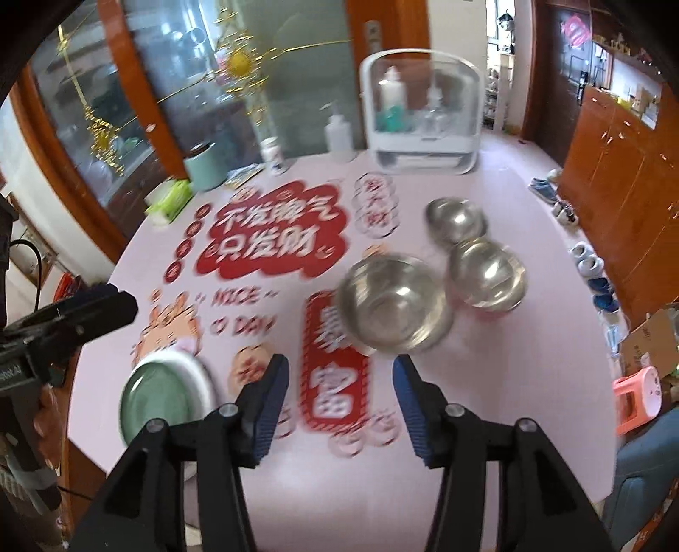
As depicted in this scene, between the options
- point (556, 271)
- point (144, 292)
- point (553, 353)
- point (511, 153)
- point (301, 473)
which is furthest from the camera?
point (511, 153)

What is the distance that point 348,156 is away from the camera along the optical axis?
614 mm

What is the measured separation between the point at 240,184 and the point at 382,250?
46.6 centimetres

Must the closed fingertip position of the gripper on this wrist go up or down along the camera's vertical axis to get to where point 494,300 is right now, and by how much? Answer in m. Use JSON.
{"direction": "up", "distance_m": 0.025}

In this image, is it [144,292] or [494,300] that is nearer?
[494,300]

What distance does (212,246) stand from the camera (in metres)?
0.52

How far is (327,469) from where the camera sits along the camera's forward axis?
265 millimetres

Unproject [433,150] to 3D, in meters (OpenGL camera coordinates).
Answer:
(0.201, 0.307, -0.478)

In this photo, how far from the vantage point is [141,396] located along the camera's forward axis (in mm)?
313

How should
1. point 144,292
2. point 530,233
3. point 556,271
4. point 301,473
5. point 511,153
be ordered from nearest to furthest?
point 301,473 < point 556,271 < point 530,233 < point 144,292 < point 511,153

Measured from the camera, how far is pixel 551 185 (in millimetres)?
1544

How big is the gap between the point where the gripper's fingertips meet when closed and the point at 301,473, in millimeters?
239

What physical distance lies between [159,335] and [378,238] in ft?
1.50

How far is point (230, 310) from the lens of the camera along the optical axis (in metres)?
0.41

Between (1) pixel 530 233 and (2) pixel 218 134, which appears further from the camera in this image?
(2) pixel 218 134

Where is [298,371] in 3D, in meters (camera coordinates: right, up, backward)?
(-0.058, -0.110, -0.343)

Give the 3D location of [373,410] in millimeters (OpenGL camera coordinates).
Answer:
(42, -149, -301)

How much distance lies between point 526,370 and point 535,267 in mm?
201

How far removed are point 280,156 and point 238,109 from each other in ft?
0.74

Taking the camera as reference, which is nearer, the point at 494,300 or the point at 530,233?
the point at 494,300

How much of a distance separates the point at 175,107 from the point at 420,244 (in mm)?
819

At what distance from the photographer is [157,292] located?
470mm

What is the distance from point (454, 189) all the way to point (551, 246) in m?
0.25

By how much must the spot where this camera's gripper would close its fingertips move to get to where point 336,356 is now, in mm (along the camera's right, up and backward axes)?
(-6, -51, -220)

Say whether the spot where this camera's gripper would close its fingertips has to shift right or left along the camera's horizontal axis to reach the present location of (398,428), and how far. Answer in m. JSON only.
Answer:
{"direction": "right", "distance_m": 0.070}

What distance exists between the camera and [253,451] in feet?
0.21

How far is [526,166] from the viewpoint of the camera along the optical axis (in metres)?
1.79
